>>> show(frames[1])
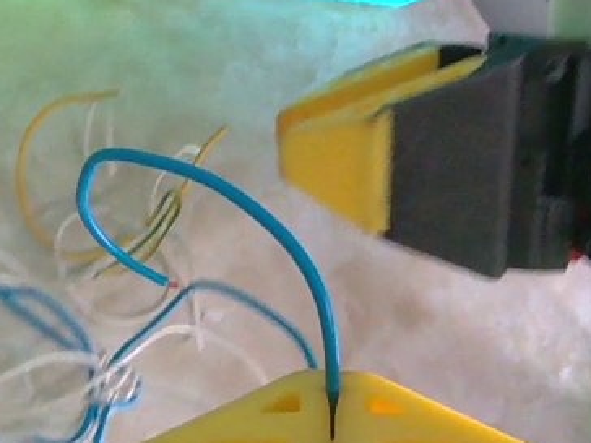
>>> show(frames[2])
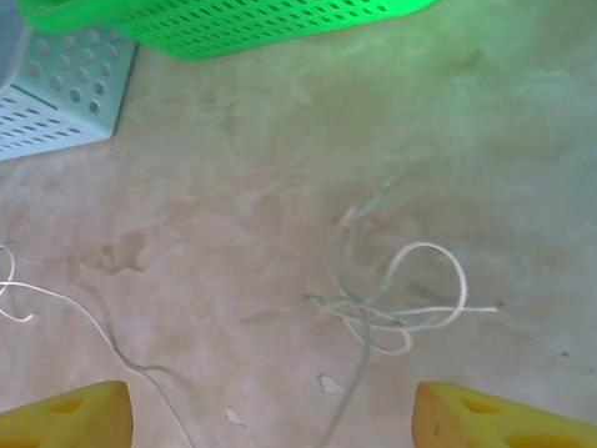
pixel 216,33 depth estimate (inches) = 10.3
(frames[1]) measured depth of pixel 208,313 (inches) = 10.0
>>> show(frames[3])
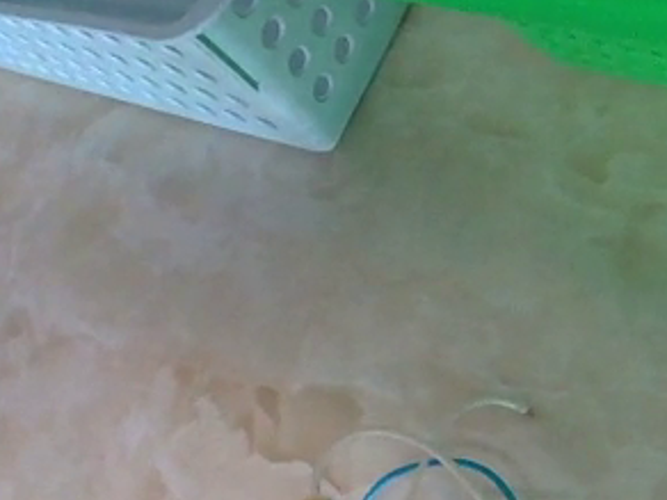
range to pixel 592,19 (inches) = 6.3
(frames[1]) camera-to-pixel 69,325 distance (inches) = 8.5
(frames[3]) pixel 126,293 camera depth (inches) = 12.8
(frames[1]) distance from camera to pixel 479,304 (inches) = 14.7
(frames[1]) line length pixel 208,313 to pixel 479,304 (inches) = 7.3
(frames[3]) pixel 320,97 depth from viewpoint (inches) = 11.2
